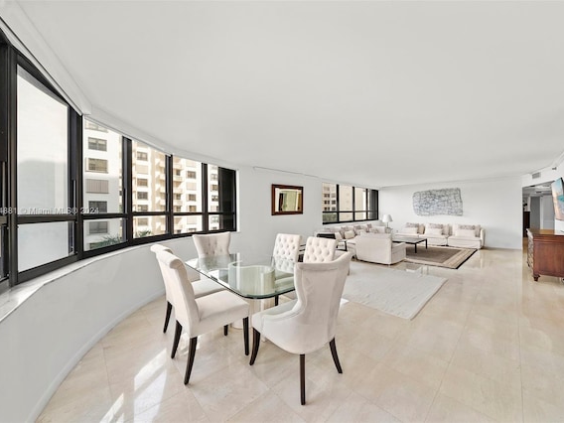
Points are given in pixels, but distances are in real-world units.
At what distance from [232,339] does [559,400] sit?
2.50m

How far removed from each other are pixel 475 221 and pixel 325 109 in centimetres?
812

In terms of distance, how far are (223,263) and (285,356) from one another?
1.36 metres

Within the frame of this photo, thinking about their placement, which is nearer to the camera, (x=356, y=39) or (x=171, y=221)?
(x=356, y=39)

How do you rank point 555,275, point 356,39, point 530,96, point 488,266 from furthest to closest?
point 488,266, point 555,275, point 530,96, point 356,39

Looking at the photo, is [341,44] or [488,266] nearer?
[341,44]

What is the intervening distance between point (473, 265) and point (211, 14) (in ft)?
21.1

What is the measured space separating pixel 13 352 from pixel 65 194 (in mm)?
1382

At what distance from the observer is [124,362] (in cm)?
205

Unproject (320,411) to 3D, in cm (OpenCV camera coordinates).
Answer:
(25, 127, 151)

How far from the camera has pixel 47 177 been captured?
201 cm

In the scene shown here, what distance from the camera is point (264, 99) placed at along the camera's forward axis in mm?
2144

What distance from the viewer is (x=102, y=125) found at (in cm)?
255

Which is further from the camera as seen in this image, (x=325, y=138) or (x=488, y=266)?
(x=488, y=266)

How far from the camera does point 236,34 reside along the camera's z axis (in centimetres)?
136

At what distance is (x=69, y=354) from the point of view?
1.96 m

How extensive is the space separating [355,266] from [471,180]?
18.4 feet

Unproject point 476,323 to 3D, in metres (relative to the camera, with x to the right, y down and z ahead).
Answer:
(2.17, 1.25, 2.58)

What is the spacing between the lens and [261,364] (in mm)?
1983

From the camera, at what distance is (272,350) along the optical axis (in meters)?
2.19

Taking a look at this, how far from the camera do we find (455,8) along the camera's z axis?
1.14 metres

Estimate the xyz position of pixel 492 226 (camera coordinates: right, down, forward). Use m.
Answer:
(6.72, 0.50, 7.36)

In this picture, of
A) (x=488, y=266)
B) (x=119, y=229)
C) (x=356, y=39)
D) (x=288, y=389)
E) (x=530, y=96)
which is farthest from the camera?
(x=488, y=266)
